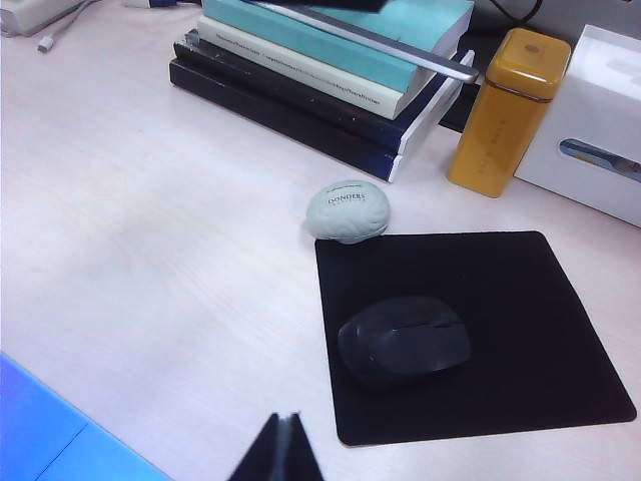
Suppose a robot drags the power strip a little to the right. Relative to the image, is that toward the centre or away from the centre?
Toward the centre

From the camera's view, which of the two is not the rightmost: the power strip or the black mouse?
The power strip

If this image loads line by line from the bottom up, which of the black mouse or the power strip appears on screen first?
The black mouse

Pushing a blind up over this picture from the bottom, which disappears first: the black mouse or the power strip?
The black mouse

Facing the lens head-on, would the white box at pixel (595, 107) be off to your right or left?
Left

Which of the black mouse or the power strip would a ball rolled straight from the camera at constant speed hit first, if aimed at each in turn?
The black mouse

